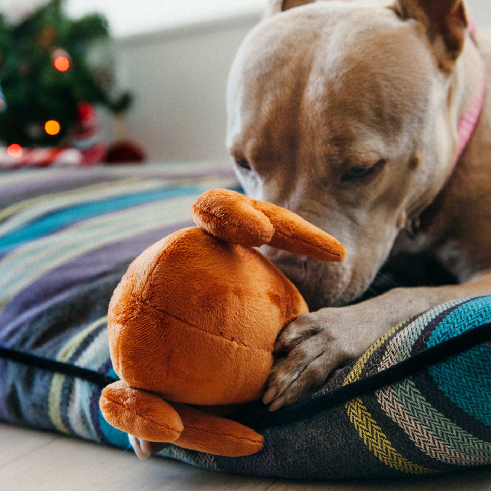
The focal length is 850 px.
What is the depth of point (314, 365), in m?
0.493
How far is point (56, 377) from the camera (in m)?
0.562
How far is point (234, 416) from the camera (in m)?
0.494
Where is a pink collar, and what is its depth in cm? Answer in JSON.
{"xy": [461, 129], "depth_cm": 68.0}
